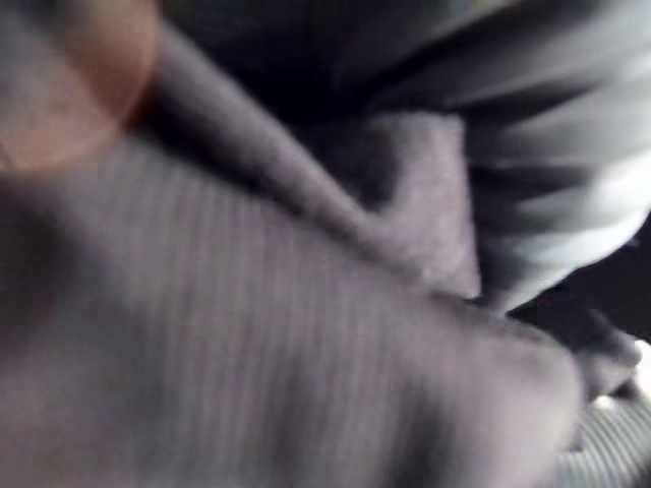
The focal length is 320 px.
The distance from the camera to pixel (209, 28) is 8 cm.
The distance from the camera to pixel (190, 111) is 4 cm.
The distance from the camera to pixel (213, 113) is 4 cm.
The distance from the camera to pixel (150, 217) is 4 cm.
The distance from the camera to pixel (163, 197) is 4 cm.
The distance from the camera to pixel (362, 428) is 5 cm.
